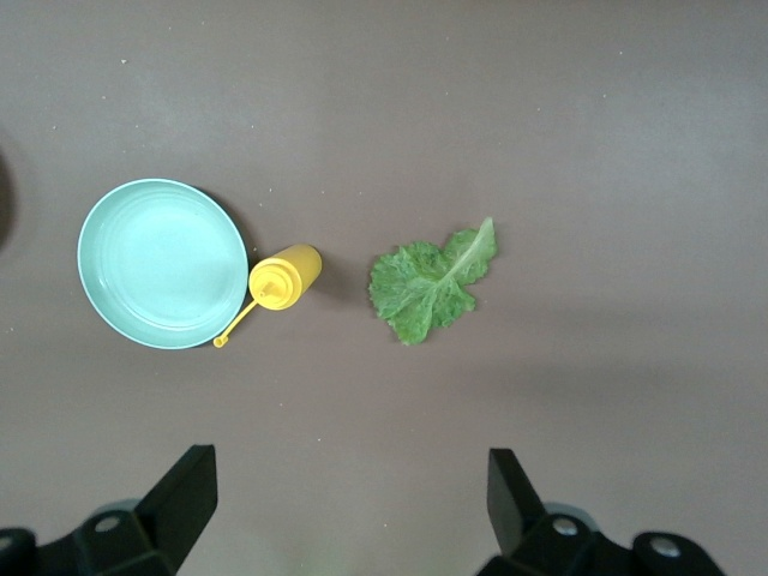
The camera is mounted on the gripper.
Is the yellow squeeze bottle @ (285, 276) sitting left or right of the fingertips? left
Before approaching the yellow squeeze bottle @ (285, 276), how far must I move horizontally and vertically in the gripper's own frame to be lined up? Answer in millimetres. 76 millimetres left; 43 millimetres up
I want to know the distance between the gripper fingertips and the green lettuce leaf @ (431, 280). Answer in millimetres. around 382 millimetres
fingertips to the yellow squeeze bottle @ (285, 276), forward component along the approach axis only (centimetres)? around 24.8 centimetres
